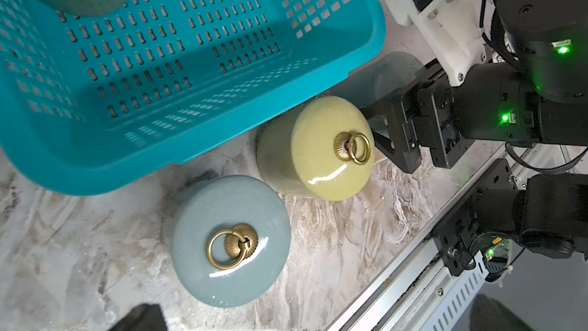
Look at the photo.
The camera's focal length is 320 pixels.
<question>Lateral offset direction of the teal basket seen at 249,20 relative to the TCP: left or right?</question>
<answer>Left.</answer>
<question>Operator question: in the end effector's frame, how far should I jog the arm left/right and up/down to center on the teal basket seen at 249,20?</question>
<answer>Left 0.070 m; up 0.039 m.</answer>
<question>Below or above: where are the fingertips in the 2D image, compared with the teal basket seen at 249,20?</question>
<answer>Below.</answer>
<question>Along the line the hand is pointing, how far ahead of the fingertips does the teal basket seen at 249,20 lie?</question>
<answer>0.273 m.</answer>
